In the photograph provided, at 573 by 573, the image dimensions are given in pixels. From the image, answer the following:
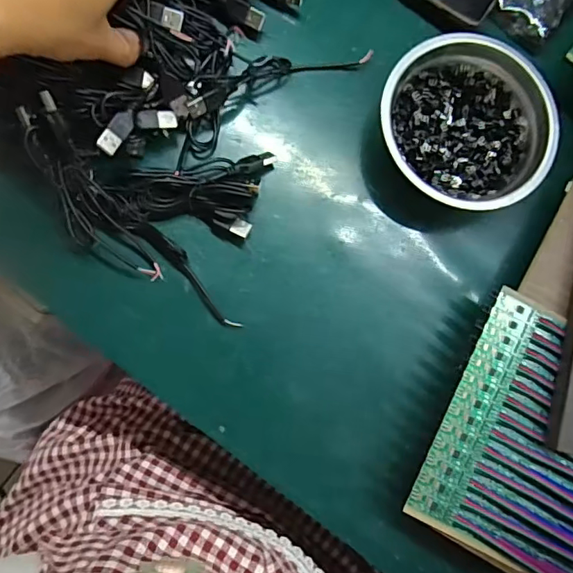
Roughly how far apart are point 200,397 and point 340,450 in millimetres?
105

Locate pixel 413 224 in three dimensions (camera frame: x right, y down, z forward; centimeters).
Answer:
(9.7, -4.7, 39.3)

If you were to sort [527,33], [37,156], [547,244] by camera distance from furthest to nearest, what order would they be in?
[527,33] → [547,244] → [37,156]

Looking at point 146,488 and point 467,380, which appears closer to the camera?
point 467,380

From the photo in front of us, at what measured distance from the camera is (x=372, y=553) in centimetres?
35.5

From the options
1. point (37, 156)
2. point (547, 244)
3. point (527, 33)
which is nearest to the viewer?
point (37, 156)

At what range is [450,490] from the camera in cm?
33.3

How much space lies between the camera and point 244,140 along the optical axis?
0.390 metres

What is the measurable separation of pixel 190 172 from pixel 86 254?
91 mm

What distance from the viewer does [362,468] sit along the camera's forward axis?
0.361m

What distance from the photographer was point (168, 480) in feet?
1.399

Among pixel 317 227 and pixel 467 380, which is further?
pixel 317 227

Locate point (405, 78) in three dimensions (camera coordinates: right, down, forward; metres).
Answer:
(0.086, -0.151, 0.374)

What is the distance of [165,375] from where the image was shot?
34.9cm

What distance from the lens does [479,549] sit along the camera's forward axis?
328 millimetres

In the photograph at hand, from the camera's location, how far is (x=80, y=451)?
0.454 metres

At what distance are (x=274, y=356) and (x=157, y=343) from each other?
8.1 cm

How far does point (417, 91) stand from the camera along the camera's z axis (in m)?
0.384

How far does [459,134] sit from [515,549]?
0.296 metres

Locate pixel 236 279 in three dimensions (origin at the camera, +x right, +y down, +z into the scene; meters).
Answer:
(-0.036, -0.005, 0.371)

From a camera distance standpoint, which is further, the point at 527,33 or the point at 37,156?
the point at 527,33

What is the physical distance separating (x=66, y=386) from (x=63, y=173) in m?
0.413

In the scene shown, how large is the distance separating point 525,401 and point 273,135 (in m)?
0.263
